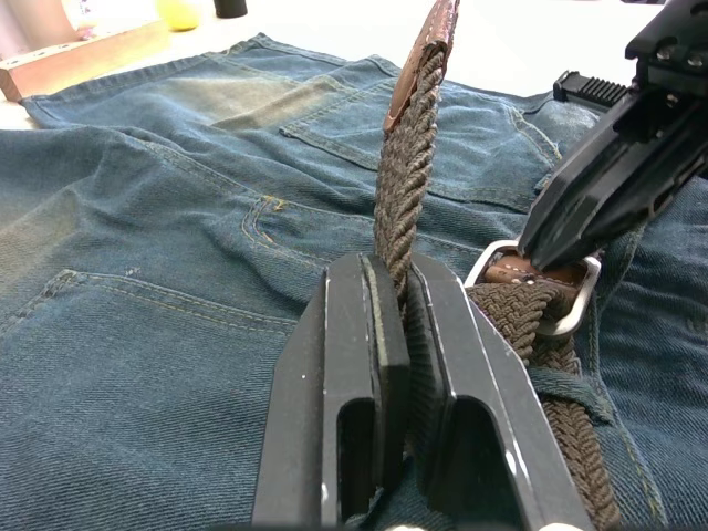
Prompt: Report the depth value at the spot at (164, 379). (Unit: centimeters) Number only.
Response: 17.9

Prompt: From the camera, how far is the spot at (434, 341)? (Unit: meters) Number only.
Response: 0.066

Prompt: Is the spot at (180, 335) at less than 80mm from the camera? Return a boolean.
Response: False

